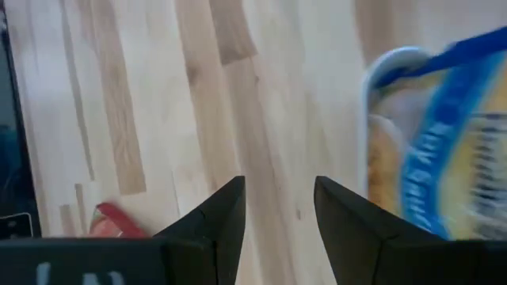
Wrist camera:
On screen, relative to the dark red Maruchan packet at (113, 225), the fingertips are higher.
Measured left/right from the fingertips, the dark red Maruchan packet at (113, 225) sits 0.176 meters to the left.
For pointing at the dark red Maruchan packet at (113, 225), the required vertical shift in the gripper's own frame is down.
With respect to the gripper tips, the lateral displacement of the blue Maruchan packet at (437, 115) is 0.128 meters to the right.
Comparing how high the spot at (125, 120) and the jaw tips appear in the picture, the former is higher.
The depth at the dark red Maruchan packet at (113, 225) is 0.292 meters.
